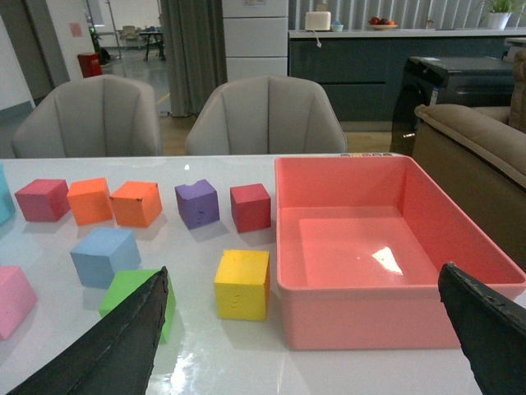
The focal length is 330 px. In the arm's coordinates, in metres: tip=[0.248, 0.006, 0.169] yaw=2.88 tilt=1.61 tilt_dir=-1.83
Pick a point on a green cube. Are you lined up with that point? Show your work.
Green cube: at (126, 281)
Going straight down, the gripper lands: below the image
Gap right in the image ≈ -0.173 m
Gap up in the image ≈ 0.212 m
Image right, in the arm's axes = (cos(yaw), sin(yaw)) = (cos(2.88), sin(2.88)) = (-0.966, 0.259)
Image up, in the arm's axes = (-sin(yaw), cos(yaw)) = (-0.259, -0.966)
Move = gap right * image right + gap up * image up = -0.173 * (-0.966, 0.259) + 0.212 * (-0.259, -0.966) = (0.112, -0.250) m
New position = tip + move = (0.248, 0.006) + (0.112, -0.250) = (0.360, -0.244) m
Distance to move = sqrt(0.112^2 + (-0.250)^2) = 0.274 m
Lined up (within 0.02 m)? 0.274 >= 0.02, so no
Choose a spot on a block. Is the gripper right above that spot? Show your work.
Block: at (242, 283)
Going straight down, the gripper lands: below the image
Gap right in the image ≈ -0.040 m
Gap up in the image ≈ 0.212 m
Image right, in the arm's axes = (cos(yaw), sin(yaw)) = (cos(2.88), sin(2.88)) = (-0.966, 0.259)
Image up, in the arm's axes = (-sin(yaw), cos(yaw)) = (-0.259, -0.966)
Move = gap right * image right + gap up * image up = -0.040 * (-0.966, 0.259) + 0.212 * (-0.259, -0.966) = (-0.016, -0.215) m
New position = tip + move = (0.248, 0.006) + (-0.016, -0.215) = (0.232, -0.209) m
Distance to move = sqrt((-0.016)^2 + (-0.215)^2) = 0.216 m
Lined up (within 0.02 m)? 0.216 >= 0.02, so no
